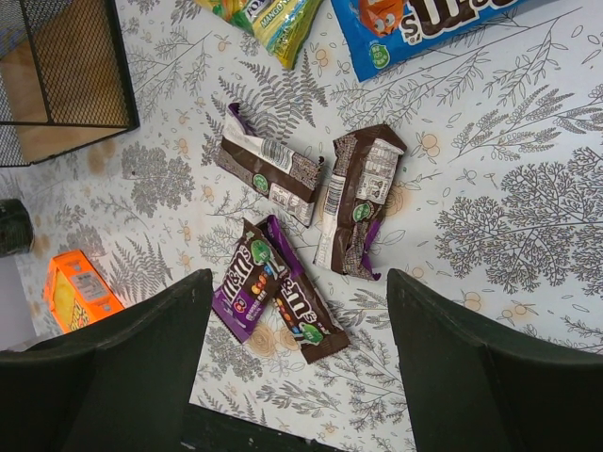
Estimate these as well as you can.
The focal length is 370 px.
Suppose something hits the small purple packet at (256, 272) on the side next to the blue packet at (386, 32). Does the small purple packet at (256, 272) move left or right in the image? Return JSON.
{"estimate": "left"}

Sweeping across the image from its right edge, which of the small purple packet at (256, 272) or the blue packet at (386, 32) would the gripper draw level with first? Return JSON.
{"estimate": "the blue packet"}

